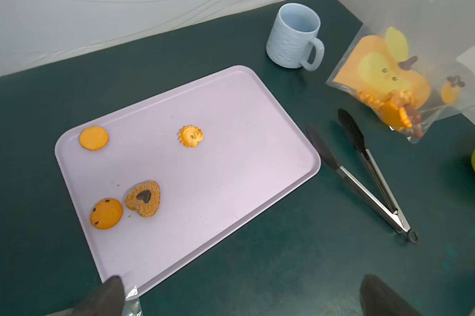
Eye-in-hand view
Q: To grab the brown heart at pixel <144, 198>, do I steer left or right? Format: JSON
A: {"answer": "left"}
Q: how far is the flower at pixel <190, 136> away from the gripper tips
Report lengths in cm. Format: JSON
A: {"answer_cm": 34.9}
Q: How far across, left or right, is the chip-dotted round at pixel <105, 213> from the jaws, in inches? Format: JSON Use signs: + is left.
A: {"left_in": 7.7}
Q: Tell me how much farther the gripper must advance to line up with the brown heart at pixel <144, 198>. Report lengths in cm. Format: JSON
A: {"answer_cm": 23.3}
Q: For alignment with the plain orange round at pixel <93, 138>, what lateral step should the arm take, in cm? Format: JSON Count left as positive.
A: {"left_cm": 24.3}
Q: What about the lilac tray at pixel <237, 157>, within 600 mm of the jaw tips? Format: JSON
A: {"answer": true}
